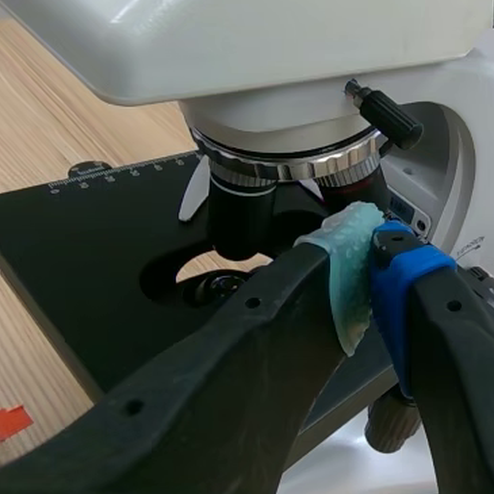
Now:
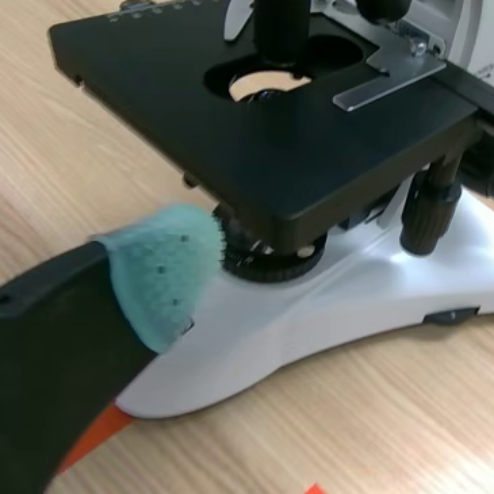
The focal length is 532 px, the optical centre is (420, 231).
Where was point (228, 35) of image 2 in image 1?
[183, 215]
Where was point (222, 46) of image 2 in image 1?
[174, 227]
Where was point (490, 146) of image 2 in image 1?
hidden
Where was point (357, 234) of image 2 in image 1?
hidden
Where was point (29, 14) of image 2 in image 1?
[20, 115]
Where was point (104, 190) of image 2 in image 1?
hidden
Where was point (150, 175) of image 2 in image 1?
hidden
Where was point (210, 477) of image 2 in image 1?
out of view
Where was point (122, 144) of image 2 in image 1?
hidden
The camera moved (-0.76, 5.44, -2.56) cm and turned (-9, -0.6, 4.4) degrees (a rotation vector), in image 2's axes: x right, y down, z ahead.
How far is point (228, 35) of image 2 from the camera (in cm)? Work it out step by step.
Match in image 1: (183, 215)
Lens distortion: small
Without the rotation = (183, 215) rotated by (9, 0.6, -4.4) degrees = (183, 149)
Parallax in y = 149 − 35 = 114 px
Pixels from centre = 149 − 231 = -82 px
Depth = (focal length × move down − pixels from centre × move ahead) ÷ parallax = (532 × 5.44 − (-82) × (-2.56)) ÷ 114 = (2894.08 − 209.92) ÷ 114 = 2684.16 ÷ 114 = 23.5 cm
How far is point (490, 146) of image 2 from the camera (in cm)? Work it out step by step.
Match in image 1: hidden, so can't triangulate
Estimated depth ≈ 29.2 cm
